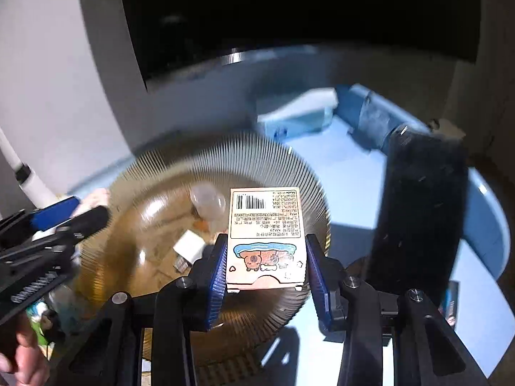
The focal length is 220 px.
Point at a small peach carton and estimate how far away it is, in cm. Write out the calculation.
Location: (265, 238)
Edge pixels: (228, 240), (304, 238)
Size in the image = √((304 − 228)² + (240 − 238)²) = 76 px
Physical size ≈ 3.8 cm
Depth = focal length × physical size / size in the image = 220 × 3.8 / 76 = 11.0 cm
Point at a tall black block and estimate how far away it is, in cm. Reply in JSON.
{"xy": [420, 213], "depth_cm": 12.7}
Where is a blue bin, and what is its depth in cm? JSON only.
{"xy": [370, 112], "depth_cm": 33.8}
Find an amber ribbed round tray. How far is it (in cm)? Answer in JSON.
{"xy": [147, 177], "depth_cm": 27.1}
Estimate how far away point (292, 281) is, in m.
0.10
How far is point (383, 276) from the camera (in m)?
0.13
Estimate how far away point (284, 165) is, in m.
0.26
